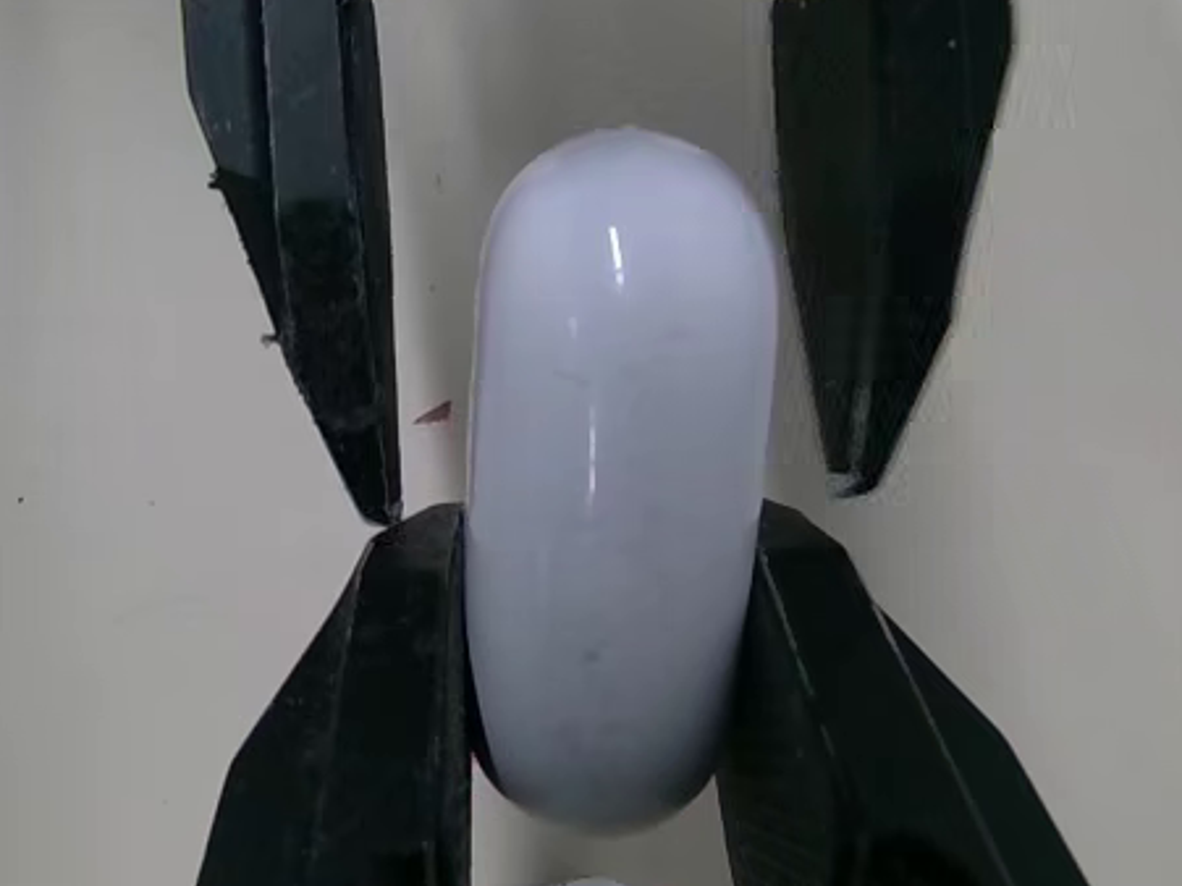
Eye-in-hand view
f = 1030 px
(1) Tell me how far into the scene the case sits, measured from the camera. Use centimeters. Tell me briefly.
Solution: I'd say 6.8 centimetres.
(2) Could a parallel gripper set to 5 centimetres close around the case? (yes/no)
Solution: yes
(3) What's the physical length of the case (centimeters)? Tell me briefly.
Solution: It measures roughly 5.1 centimetres.
